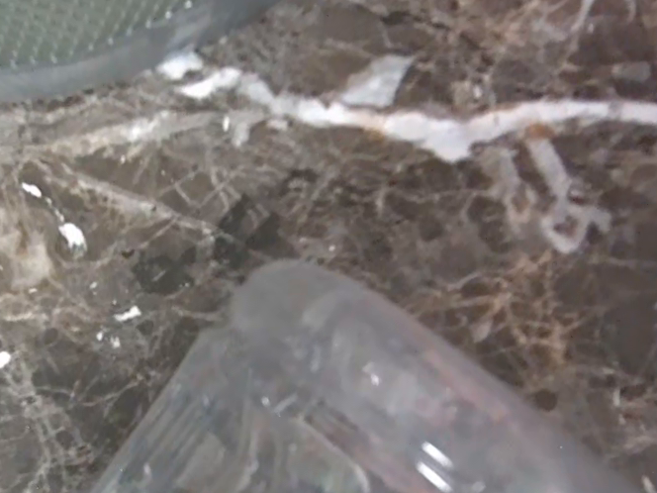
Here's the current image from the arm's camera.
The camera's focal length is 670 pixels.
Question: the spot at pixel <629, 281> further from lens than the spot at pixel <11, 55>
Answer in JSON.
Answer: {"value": true}

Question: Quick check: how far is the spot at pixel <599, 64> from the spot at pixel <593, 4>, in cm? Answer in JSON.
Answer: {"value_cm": 1.1}

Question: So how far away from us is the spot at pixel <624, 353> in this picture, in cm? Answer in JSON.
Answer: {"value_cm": 13.6}

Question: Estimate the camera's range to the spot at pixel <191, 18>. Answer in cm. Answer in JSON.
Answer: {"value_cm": 12.9}

